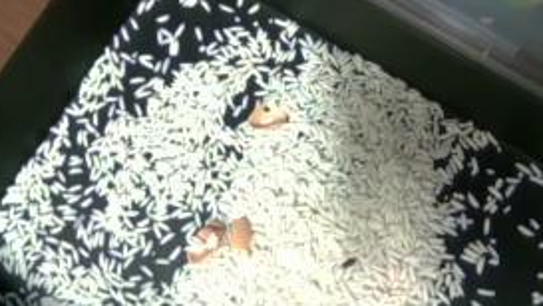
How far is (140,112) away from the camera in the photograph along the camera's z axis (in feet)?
0.912

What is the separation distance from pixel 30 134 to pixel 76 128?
1.9 cm

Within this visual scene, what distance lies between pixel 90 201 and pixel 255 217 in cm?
7.1

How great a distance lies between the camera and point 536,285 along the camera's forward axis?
9.65 inches

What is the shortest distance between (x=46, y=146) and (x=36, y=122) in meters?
0.013

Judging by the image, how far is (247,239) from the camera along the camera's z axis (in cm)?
26.1

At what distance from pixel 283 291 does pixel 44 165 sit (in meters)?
0.116

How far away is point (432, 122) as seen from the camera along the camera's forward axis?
25.8 centimetres

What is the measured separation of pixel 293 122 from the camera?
0.267m

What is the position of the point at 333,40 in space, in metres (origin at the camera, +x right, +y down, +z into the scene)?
(0.026, -0.047, 0.269)

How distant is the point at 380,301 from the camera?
251mm

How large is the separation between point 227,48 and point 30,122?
0.088 m

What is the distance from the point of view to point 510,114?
24.1cm

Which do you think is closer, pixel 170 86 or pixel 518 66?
pixel 518 66

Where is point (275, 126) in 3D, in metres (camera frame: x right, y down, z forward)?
(0.002, -0.011, 0.268)

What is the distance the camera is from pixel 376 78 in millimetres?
264

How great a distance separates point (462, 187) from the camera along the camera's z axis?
0.253 meters

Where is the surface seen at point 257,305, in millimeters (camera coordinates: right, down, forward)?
(-5, 59, 257)

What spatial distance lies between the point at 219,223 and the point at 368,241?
60 mm
